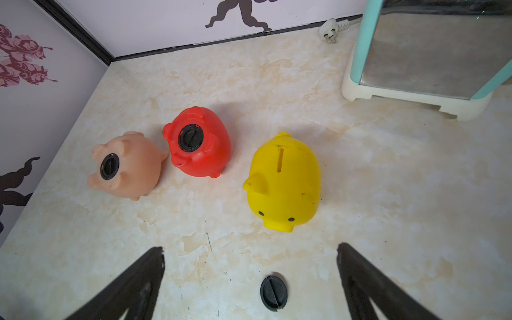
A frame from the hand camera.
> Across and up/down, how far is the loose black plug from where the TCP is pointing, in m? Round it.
0.03 right, then 0.18 down
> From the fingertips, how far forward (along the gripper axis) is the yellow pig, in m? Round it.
0.11
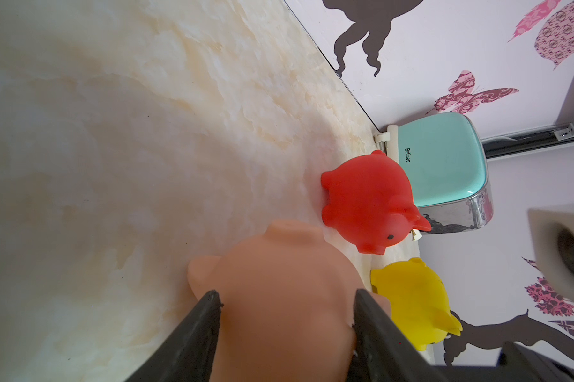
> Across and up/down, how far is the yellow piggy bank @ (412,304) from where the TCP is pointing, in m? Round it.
0.19 right, then 0.20 down
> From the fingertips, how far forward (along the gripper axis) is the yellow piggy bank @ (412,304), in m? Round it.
0.14
